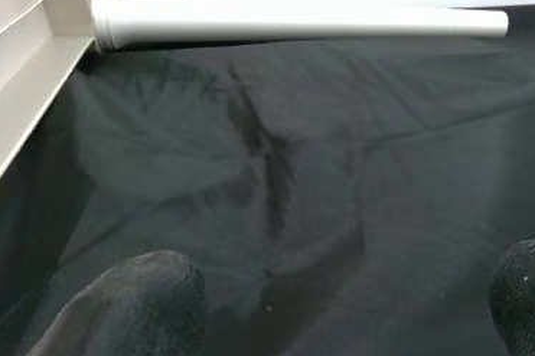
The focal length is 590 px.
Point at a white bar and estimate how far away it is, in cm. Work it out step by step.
Pixel: (126, 20)
Edge pixels: (94, 20), (506, 20)
Span in the image = 506 - 94 = 412 px
Real span ≈ 35.3 cm
Depth = focal length × real span / span in the image = 590 × 35.3 / 412 = 50.6 cm
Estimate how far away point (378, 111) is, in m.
0.380
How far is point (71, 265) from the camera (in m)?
0.231
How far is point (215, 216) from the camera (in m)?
0.267
